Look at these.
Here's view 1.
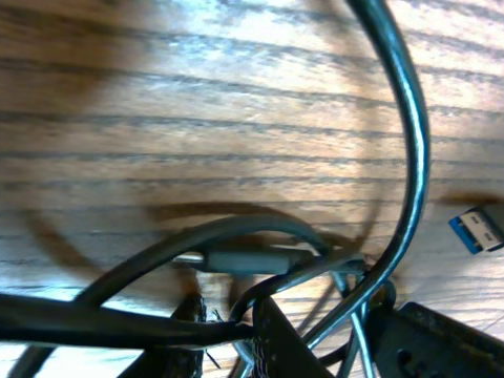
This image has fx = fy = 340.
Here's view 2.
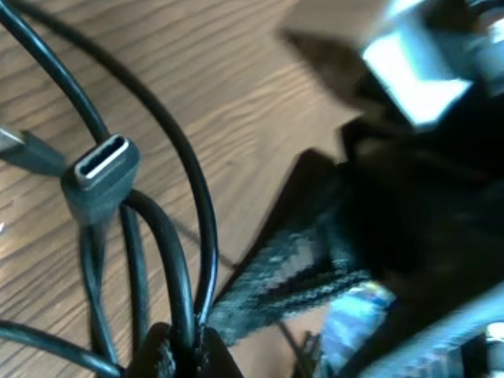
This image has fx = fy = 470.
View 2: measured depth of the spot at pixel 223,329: 17.3 cm
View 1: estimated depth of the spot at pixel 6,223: 6.1 cm
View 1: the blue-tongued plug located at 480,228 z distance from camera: 12.2 cm
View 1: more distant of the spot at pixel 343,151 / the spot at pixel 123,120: the spot at pixel 343,151
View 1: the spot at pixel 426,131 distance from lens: 8.9 cm
